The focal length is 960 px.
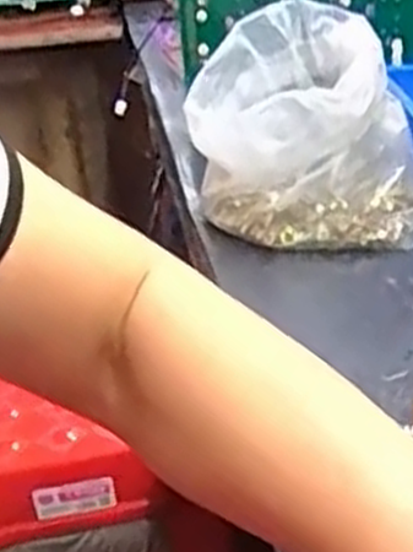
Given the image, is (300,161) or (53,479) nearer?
(300,161)

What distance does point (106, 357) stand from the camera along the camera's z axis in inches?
14.99

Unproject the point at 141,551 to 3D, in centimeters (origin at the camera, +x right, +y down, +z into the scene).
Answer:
(-6.7, 27.8, 95.8)

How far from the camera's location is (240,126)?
0.64 m

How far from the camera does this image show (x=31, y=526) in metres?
0.92

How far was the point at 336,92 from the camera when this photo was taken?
0.64 meters

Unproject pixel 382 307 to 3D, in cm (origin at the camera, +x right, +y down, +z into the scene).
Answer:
(10.9, 1.9, 59.4)

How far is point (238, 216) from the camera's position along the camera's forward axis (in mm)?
675

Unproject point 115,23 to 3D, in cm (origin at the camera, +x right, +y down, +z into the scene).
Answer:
(-11.8, -32.9, 136.4)

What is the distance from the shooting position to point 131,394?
14.82 inches

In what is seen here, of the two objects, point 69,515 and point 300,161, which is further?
point 69,515

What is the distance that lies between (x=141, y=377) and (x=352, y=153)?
329 mm

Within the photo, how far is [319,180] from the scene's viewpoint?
0.66 meters

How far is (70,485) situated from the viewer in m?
0.93

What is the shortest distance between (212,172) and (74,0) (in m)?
0.77

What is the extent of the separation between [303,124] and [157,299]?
298 millimetres

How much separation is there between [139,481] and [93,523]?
2.37 inches

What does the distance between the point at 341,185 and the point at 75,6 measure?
844mm

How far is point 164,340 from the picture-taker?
36.5 cm

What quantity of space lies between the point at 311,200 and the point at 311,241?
3.0 cm
